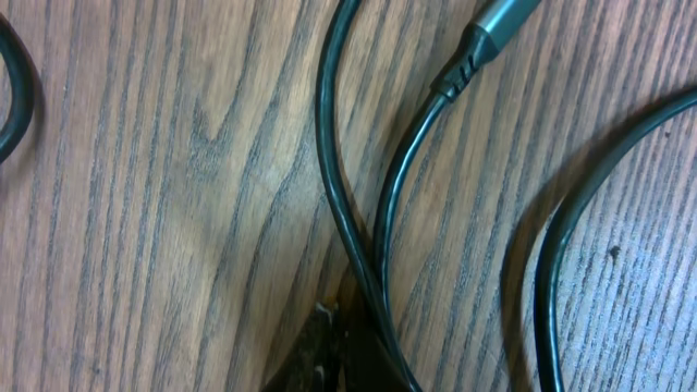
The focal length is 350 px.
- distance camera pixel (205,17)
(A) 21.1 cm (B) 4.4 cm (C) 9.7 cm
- C
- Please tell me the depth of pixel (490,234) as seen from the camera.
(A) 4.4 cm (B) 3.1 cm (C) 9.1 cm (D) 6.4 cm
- C
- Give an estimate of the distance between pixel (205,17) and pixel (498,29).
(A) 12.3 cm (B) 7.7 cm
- B
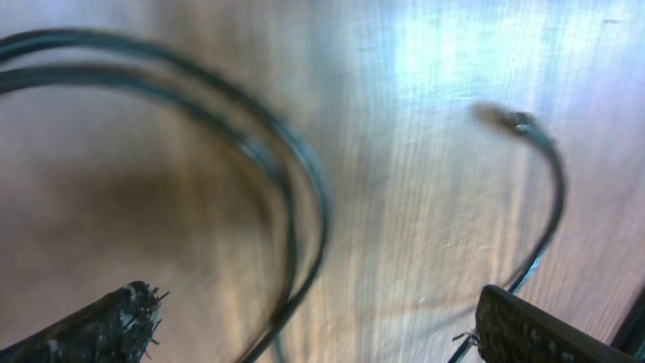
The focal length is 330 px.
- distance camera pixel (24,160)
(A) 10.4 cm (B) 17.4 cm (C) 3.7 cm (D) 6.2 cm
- A
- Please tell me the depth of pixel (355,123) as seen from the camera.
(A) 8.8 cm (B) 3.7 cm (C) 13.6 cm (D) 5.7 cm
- C
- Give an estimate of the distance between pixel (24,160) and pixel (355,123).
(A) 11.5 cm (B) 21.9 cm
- A
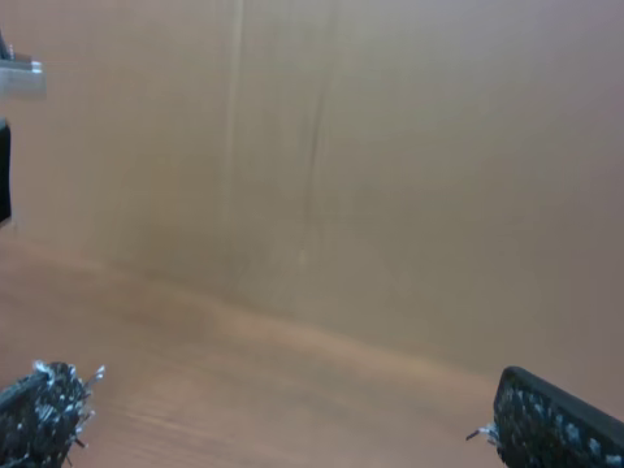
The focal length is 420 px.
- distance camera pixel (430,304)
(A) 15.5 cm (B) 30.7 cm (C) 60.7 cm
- C
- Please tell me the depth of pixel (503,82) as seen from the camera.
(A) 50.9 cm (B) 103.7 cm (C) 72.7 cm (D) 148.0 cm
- A
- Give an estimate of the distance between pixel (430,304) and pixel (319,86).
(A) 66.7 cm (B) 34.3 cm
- B
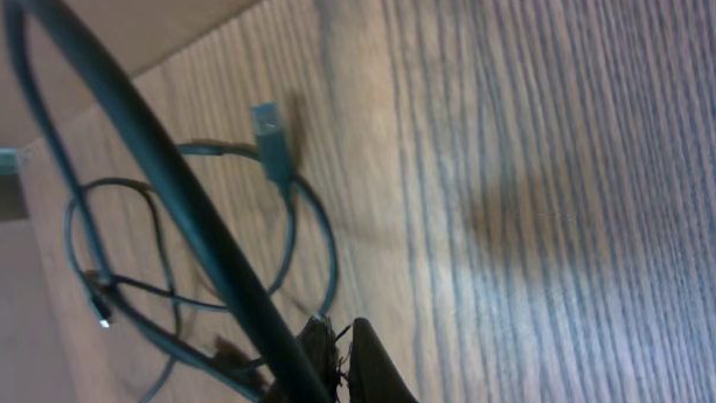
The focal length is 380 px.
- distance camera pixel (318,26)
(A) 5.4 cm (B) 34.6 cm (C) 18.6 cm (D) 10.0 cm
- C
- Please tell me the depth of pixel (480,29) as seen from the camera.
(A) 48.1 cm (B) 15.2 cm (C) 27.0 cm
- B
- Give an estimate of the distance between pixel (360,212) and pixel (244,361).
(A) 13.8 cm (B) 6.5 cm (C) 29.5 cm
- A
